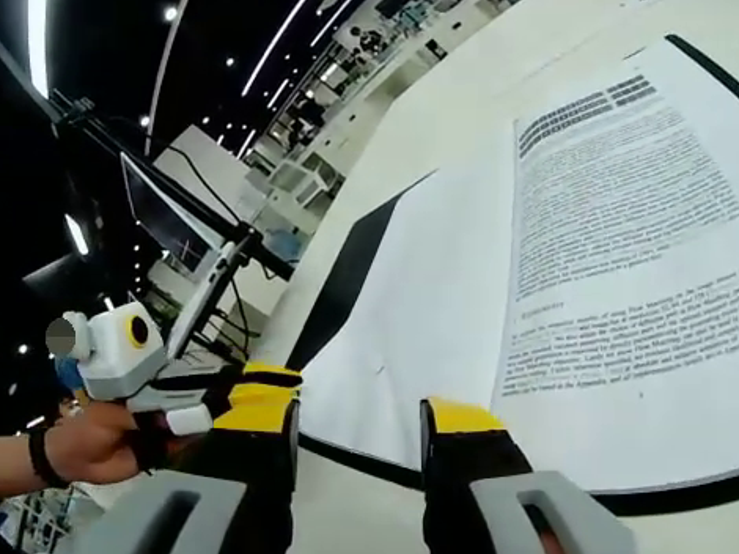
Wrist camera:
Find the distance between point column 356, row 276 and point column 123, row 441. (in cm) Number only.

29.8

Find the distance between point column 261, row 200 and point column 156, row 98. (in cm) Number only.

187.2

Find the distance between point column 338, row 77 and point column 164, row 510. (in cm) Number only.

590.3

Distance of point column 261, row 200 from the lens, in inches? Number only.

152.4

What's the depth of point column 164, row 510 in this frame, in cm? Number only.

4.2

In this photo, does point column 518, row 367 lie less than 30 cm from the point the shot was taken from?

yes

